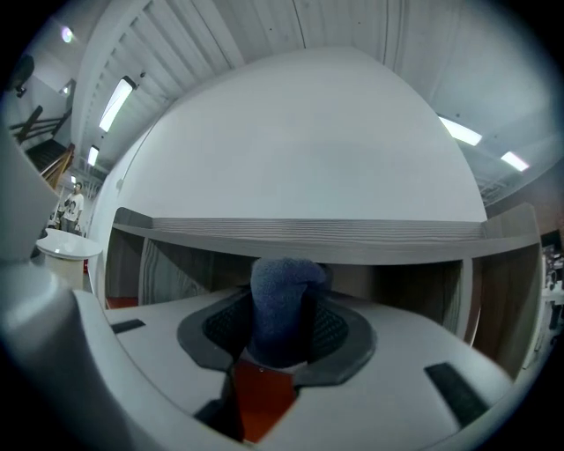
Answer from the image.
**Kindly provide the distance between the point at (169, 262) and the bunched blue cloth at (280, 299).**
about 18.0 cm

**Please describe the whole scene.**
A wide-angle view shows a dark gripper with a soft blue item between its fingers, over a pale surface with a grey wood-look shelf unit behind. A large plain white panel rises above the shelf, under a white ribbed ceiling with bright lights. A person in a white top is visible in the background on the left.

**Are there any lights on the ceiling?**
Yes, there are.

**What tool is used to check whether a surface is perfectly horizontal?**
A spirit level.

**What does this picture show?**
A dark gripper holds a bunched, dark blue, fuzzy item above a pale surface, with a grey shelf-like unit behind it.

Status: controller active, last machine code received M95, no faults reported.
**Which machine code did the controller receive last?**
The last machine code received was M95.

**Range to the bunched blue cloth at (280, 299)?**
about 7.3 cm

